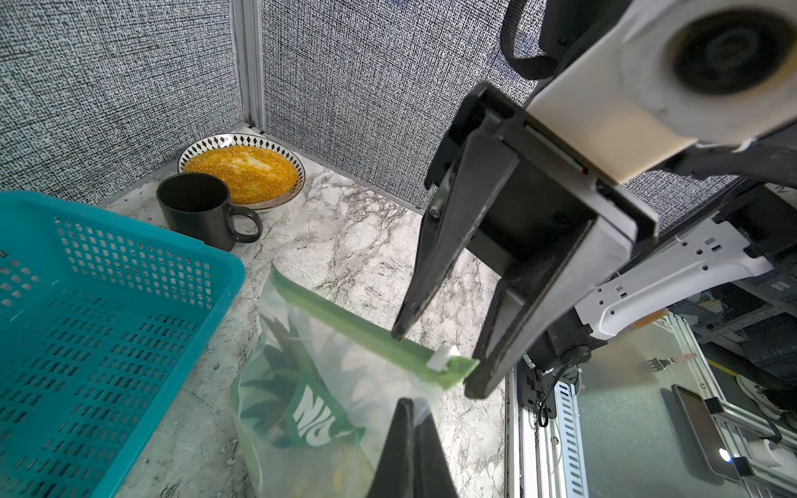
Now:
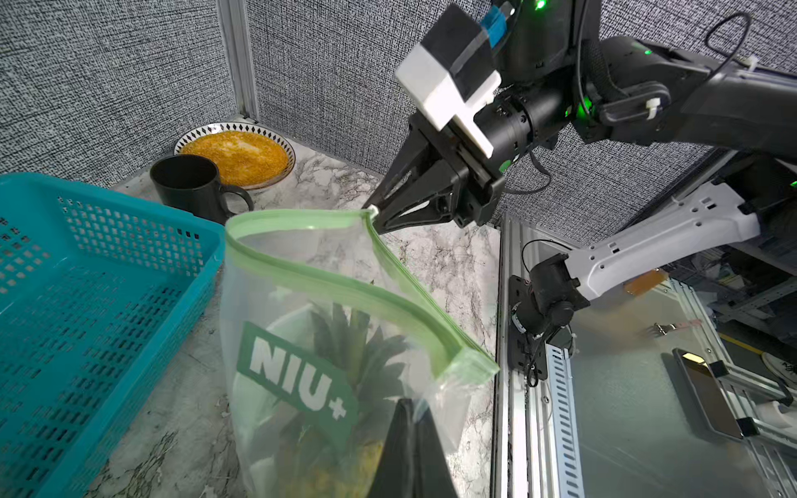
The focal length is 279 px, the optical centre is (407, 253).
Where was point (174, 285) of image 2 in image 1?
[176, 313]
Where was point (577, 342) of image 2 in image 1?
[582, 378]
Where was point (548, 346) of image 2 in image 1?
[556, 383]
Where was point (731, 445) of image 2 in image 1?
[728, 485]
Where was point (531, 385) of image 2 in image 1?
[541, 424]
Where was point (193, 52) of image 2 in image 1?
[202, 59]
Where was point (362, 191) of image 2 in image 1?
[371, 212]
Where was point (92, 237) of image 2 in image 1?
[89, 260]
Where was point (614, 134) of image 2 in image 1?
moved
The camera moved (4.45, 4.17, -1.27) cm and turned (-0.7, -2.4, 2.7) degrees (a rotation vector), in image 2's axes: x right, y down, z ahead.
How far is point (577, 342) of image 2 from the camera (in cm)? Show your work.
Same point in image 1: (582, 378)
Lens distortion: small, but non-square pixels can throw off triangulation
Estimated depth ≈ 55.0 cm
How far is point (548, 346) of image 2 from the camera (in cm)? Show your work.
Same point in image 1: (556, 383)
Lens distortion: small, but non-square pixels can throw off triangulation
Estimated depth ≈ 52.3 cm
